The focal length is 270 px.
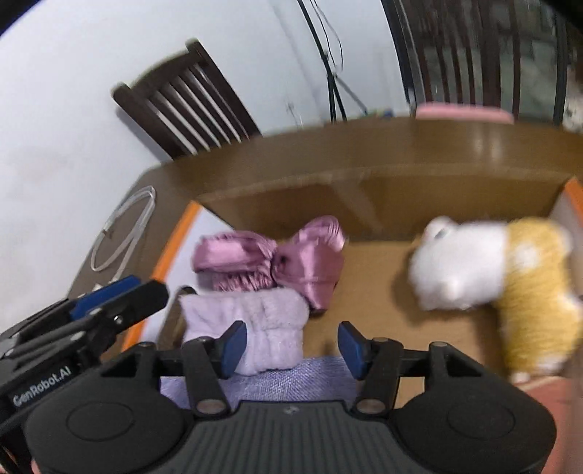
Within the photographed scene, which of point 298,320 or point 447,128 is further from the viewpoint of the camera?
point 447,128

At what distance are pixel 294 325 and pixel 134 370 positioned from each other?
0.375 ft

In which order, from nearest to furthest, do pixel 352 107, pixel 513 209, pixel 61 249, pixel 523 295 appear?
pixel 523 295
pixel 513 209
pixel 61 249
pixel 352 107

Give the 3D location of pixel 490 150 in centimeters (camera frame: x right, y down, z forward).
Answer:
(23.4, -13.3, 23.4)

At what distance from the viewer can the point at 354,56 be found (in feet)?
3.901

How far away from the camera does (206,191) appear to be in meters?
0.396

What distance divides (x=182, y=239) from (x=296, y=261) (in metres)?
0.108

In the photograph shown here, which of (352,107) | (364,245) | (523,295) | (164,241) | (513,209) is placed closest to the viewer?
(523,295)

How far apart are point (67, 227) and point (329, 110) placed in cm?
164.2

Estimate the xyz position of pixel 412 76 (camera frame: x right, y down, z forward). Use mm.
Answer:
(755, -1174, 1282)

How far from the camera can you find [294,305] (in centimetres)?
17.9

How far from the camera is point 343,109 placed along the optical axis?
1.387 meters

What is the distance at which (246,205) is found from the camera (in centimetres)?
23.7

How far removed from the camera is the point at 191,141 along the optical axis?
66.0cm

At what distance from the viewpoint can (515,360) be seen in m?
0.115

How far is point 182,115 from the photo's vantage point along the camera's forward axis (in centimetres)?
62.8

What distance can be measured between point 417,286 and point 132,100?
2.217 feet

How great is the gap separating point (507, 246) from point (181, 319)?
0.252 meters

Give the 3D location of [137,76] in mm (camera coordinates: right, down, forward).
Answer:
(-424, -515, 522)

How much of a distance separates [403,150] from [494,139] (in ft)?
0.426

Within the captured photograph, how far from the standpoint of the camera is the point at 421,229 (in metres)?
0.205

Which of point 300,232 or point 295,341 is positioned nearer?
point 295,341

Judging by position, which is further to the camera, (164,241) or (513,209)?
(164,241)
